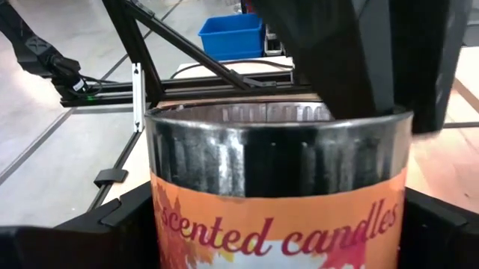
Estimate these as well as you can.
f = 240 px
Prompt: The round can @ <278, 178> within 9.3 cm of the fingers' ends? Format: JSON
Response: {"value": true}

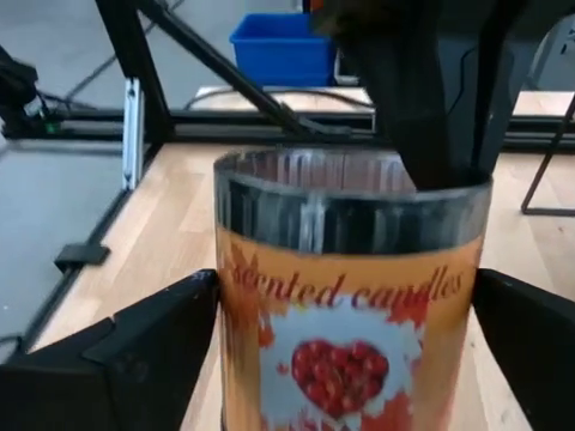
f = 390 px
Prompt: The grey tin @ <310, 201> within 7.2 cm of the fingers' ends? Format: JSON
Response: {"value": true}

